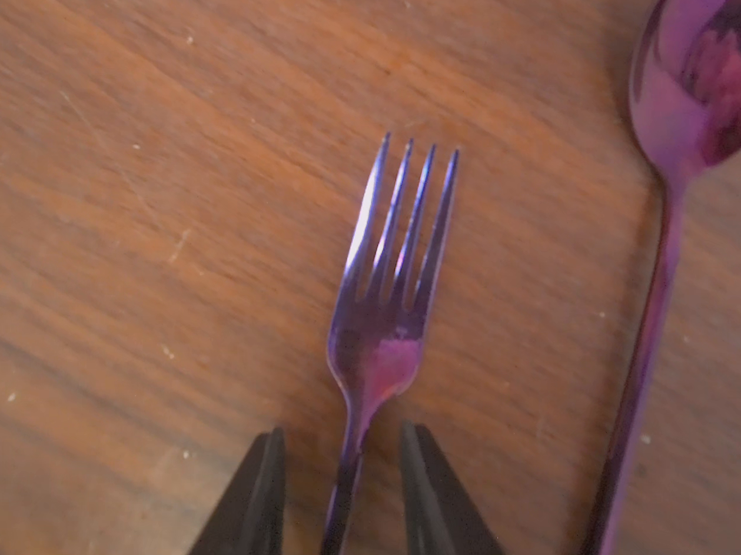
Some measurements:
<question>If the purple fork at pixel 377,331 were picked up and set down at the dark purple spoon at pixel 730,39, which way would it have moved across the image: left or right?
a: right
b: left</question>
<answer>a</answer>
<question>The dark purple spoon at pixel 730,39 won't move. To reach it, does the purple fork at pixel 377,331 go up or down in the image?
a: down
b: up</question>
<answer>b</answer>
